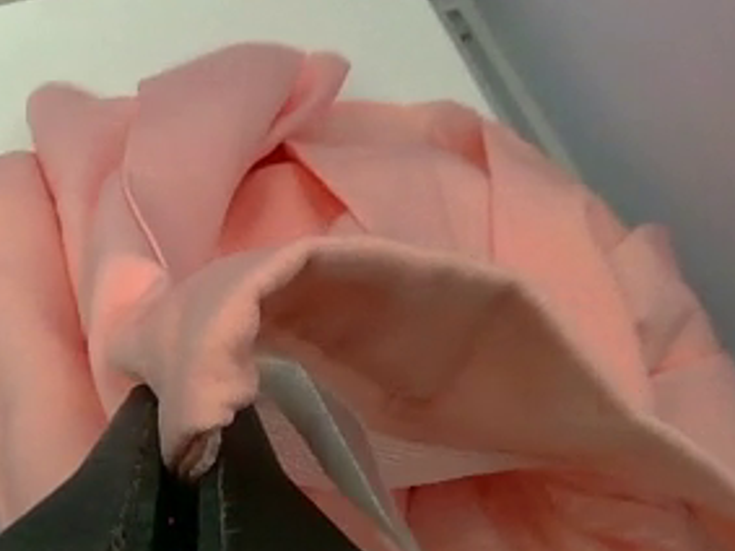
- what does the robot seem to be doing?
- gripping and handling a piece of cloth, maybe to fold or spread it
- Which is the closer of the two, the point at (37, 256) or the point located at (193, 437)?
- The point located at (193, 437).
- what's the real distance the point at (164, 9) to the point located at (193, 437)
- 458 mm.
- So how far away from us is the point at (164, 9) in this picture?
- 537 mm.
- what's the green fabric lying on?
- the fabric is pink, not green; it's on a white surface
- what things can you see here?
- pink fabric, a pale tag or strip, black gripper jaws, a white surface
